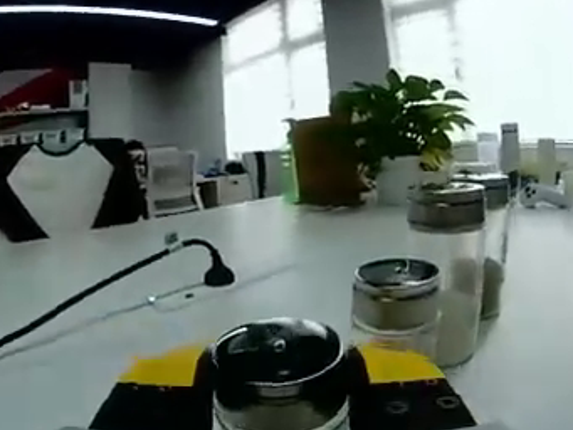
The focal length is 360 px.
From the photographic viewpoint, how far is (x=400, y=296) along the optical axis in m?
0.151

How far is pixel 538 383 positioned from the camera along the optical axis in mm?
166

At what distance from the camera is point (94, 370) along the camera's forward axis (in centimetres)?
22.7

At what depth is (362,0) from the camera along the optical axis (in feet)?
8.526

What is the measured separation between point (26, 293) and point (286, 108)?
342.6 cm

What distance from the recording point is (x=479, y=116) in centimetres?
216.0

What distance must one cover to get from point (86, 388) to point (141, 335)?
3.61 inches

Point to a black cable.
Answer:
(51,314)

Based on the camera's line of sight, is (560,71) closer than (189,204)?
Yes

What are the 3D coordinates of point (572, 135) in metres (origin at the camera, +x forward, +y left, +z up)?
(1.695, -1.857, 0.481)

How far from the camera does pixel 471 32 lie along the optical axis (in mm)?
2047

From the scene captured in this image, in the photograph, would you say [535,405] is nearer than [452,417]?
No

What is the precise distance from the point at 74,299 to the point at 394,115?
83.5 cm

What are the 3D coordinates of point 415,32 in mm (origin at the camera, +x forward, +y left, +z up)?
(2364, -1019, 1407)

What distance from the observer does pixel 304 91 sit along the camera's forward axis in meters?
3.352

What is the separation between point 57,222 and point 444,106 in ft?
3.485

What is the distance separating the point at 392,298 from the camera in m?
0.152

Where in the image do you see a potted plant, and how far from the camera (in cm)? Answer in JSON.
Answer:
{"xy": [402, 131], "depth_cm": 87.8}

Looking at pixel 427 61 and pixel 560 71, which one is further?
pixel 427 61
